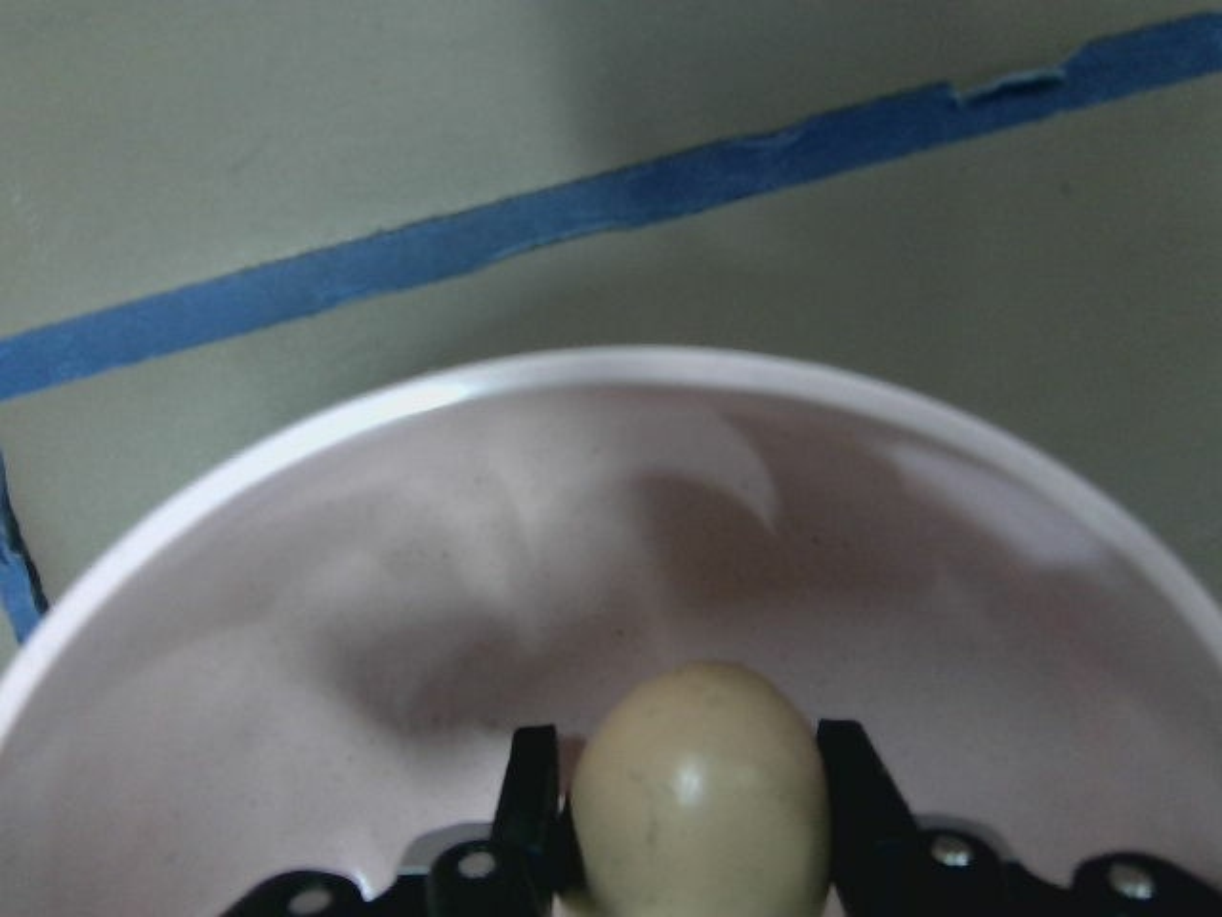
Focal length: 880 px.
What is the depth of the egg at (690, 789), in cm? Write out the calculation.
True size ≈ 3.8 cm
Edges: (571, 789), (825, 789)
Size in the image = 825 − 571 = 254 px
Depth = focal length × true size / size in the image = 880 × 3.8 / 254 = 13.2 cm
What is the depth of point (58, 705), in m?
0.12
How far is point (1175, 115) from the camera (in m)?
0.15
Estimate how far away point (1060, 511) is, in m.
0.16
